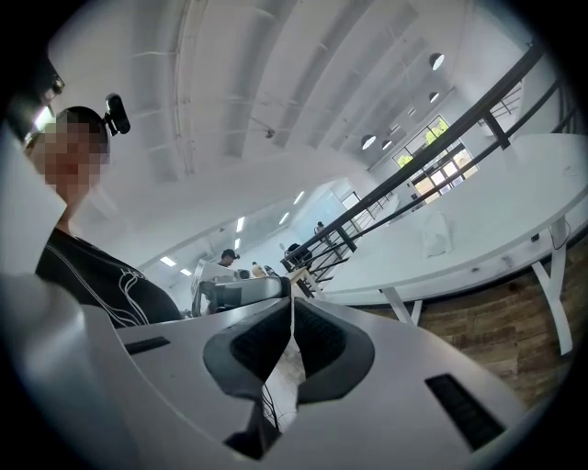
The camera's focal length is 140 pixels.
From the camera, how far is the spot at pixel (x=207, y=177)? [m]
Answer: ~2.67m
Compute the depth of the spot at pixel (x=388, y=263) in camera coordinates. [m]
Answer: ~0.50m
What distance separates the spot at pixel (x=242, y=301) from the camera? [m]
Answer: ~0.15m
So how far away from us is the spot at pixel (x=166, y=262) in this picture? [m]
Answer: ~3.47m
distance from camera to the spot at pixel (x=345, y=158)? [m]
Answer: ~5.73m
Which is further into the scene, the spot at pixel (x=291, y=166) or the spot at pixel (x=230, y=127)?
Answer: the spot at pixel (x=291, y=166)
